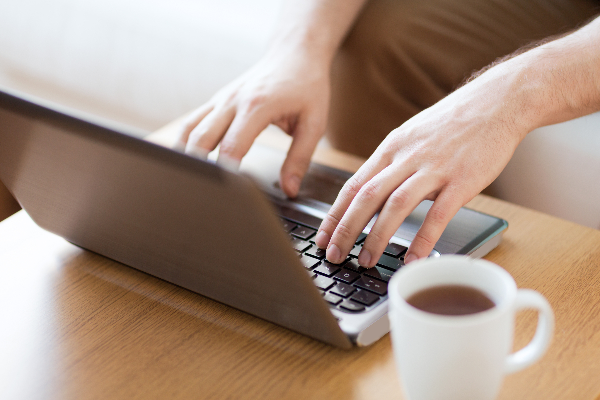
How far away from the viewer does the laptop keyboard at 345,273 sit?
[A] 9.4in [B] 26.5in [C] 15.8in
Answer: B
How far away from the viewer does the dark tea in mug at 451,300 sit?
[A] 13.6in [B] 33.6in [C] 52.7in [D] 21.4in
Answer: D
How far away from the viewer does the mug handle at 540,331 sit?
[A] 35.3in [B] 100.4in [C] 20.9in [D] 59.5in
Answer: C
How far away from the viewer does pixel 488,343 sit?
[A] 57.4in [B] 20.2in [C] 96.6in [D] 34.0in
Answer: B
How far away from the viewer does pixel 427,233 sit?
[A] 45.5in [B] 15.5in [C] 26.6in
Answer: C
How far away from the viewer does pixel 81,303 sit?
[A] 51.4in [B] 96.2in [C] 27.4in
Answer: C
